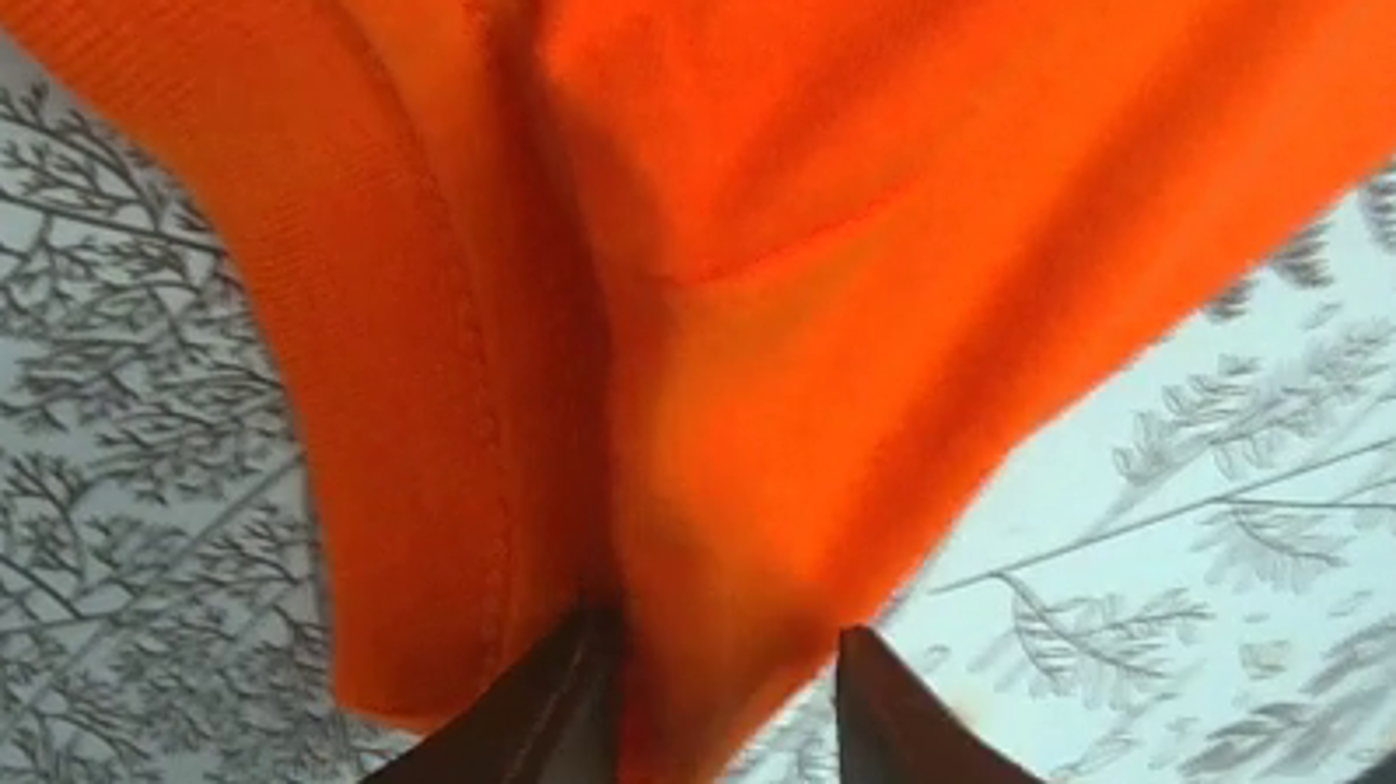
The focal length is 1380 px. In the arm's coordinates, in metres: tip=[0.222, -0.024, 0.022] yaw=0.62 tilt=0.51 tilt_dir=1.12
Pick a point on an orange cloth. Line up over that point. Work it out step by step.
Orange cloth: pixel (704, 68)
Spot straight below the gripper: (715, 647)
Gap right in the image: about -0.002 m
Gap up in the image: about 0.065 m
Image right, in the arm's axes = (cos(yaw), sin(yaw)) = (cos(0.62), sin(0.62)) = (0.814, 0.581)
Image up, in the arm's axes = (-sin(yaw), cos(yaw)) = (-0.581, 0.814)
Move = gap right * image right + gap up * image up = -0.002 * (0.814, 0.581) + 0.065 * (-0.581, 0.814) = (-0.039, 0.052) m
New position = tip + move = (0.222, -0.024) + (-0.039, 0.052) = (0.183, 0.028) m
Distance to move = sqrt((-0.039)^2 + 0.052^2) = 0.065 m
Already lined up (within 0.02 m)? 0.065 >= 0.02, so no
